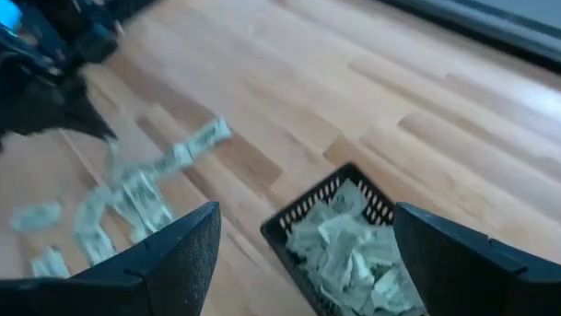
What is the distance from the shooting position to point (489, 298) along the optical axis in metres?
0.064

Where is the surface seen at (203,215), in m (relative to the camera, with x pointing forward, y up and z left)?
(0.093, -0.018, 0.024)

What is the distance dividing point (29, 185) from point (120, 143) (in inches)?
5.23

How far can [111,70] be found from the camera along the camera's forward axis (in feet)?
1.665

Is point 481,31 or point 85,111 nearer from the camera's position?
point 85,111

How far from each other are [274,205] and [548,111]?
0.341 m

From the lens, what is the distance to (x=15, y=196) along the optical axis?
40.7cm

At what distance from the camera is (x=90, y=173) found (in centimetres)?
40.7

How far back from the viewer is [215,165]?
38.4 cm

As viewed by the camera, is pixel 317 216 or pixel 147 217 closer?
pixel 317 216

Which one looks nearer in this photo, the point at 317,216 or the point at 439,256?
the point at 439,256

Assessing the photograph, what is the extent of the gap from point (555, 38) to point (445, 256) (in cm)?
47.0

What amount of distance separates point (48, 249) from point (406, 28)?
56.8cm

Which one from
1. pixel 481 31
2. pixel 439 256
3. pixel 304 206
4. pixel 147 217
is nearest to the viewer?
pixel 439 256

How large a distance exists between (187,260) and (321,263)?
0.217 metres

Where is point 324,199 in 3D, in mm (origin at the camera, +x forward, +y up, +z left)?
(308, -43, -46)

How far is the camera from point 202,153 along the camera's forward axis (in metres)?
0.395

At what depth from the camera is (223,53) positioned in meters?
0.484

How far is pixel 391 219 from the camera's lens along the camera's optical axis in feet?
0.913

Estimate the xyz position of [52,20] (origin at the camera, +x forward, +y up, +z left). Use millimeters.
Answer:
(501, 228, 378)

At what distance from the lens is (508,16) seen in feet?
1.362

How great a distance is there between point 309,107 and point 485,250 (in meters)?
0.349

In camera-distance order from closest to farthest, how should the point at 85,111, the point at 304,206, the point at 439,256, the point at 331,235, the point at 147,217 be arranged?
the point at 439,256, the point at 331,235, the point at 304,206, the point at 85,111, the point at 147,217
